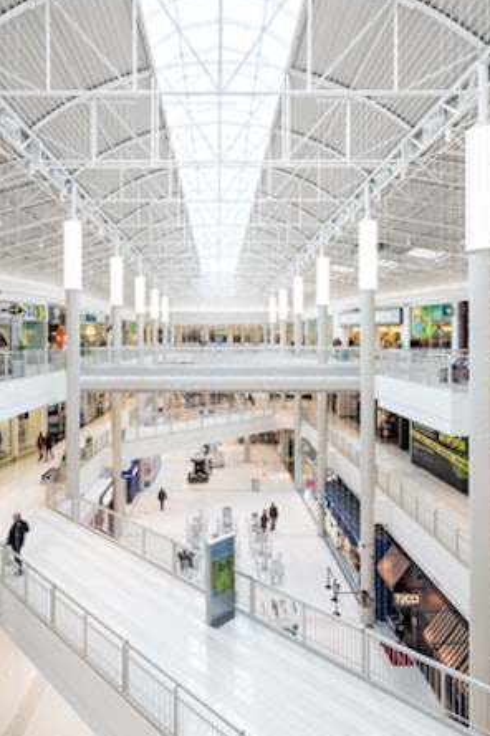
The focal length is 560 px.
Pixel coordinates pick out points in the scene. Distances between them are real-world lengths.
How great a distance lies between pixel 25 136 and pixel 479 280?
442 inches

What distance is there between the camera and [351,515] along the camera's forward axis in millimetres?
22693

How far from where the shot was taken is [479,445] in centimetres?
949

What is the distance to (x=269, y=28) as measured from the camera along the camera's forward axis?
12866 mm

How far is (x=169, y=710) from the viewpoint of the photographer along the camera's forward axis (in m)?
6.49

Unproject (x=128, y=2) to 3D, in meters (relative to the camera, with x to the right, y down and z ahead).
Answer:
(-2.28, -7.13, 10.98)

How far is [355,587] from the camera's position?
18.9 meters

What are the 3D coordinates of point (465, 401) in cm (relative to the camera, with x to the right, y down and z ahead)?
(419, 63, 1089)

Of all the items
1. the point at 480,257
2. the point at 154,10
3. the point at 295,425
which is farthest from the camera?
the point at 295,425

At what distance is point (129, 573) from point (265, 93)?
30.3 ft

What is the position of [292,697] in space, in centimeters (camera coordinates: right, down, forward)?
(57, 403, 691)

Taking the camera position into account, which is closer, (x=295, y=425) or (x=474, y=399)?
(x=474, y=399)

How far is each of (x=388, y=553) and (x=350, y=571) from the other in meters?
2.02

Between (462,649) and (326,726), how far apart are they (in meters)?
8.52

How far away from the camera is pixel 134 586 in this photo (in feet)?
33.1

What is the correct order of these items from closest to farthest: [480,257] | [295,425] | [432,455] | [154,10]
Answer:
[480,257] < [154,10] < [432,455] < [295,425]

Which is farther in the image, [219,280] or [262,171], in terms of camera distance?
[219,280]

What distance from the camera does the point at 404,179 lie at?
1551 cm

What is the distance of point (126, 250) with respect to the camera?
27907mm

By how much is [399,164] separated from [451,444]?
9.83m

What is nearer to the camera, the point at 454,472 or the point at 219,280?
the point at 454,472

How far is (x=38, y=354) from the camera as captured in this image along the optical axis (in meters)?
15.9

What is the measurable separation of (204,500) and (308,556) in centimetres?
867
